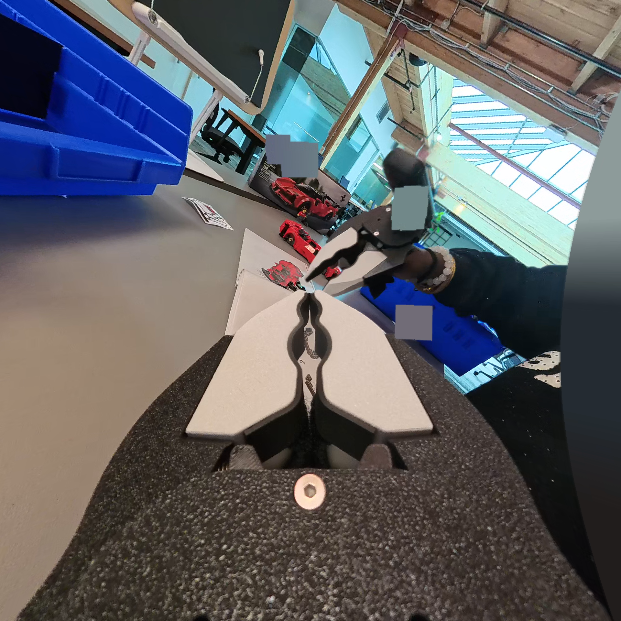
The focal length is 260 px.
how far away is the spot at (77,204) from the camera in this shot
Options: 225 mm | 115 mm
225 mm
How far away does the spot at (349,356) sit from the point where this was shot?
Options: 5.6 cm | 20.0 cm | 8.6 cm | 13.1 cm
8.6 cm
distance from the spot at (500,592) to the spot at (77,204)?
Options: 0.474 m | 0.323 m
0.323 m
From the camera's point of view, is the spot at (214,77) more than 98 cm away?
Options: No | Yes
No
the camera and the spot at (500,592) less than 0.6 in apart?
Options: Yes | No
No
